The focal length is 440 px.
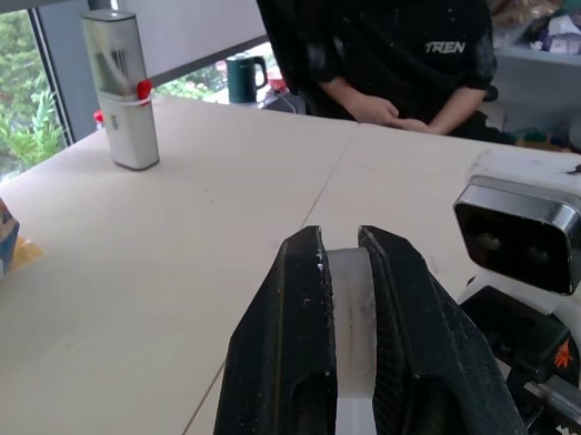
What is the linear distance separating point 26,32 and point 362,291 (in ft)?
3.546

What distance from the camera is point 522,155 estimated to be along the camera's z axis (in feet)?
0.516

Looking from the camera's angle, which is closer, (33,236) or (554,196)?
(554,196)

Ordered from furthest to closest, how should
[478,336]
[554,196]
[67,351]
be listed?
1. [67,351]
2. [554,196]
3. [478,336]

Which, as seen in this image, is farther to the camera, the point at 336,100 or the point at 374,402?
the point at 336,100

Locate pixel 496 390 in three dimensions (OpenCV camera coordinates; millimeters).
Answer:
(29, 24, 61)

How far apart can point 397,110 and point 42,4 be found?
2.437 ft

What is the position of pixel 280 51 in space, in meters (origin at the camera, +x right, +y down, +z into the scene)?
(-0.023, -0.390, 1.018)

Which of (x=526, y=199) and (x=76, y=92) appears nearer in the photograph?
(x=526, y=199)

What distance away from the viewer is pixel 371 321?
0.079 m

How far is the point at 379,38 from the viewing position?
0.930 metres

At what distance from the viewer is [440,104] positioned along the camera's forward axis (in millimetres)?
1000

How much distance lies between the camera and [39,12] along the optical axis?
864mm

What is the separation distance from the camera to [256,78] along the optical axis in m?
1.376

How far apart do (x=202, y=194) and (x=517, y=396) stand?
41.3 cm

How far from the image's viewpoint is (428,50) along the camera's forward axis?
937 millimetres

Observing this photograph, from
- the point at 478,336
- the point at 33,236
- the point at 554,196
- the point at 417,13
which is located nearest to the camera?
the point at 478,336

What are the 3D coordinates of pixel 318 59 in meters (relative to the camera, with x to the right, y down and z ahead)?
(0.063, -0.354, 0.969)

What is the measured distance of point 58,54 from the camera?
0.897m

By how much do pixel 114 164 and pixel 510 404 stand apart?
567 mm

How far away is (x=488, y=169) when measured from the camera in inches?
6.29

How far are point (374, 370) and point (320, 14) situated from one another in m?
0.992

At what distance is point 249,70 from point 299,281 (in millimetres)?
1366
